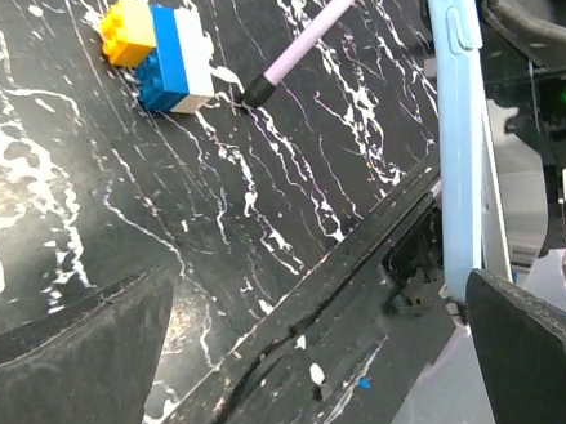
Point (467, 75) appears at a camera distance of 13.1cm.
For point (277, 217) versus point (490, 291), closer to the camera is point (490, 291).
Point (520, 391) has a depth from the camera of 10.4cm.
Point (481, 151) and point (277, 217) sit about 28.2cm from each other.
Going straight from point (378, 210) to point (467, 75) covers 37.0cm.
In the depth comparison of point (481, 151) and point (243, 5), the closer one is point (481, 151).
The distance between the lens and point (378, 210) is 49.6cm.
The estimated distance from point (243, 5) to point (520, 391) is 42.1cm.
